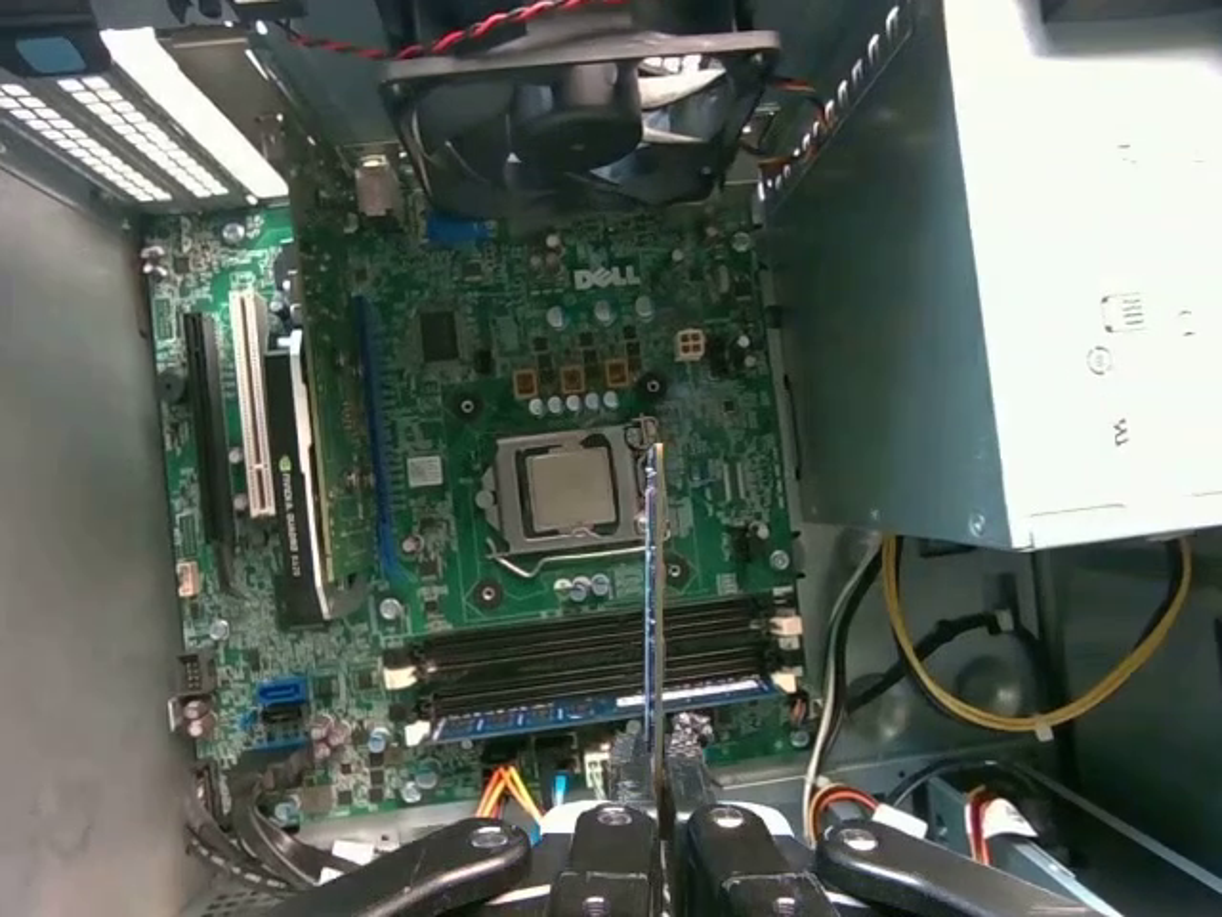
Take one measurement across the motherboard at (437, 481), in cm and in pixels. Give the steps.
True size ~ 24.3 cm
Opposite edges: (171, 507), (779, 448)
Apparent size = sqrt((779 - 171)**2 + (507 - 448)**2) = 611 px
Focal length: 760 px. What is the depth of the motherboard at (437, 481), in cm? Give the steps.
Depth = focal length * true size / apparent size = 760 * 24.3 / 611 = 30.2 cm
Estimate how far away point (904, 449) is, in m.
0.22
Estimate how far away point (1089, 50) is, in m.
0.17
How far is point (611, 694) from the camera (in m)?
0.29
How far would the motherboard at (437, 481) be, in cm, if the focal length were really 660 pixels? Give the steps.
Depth = focal length * true size / apparent size = 660 * 24.3 / 611 = 26.2 cm
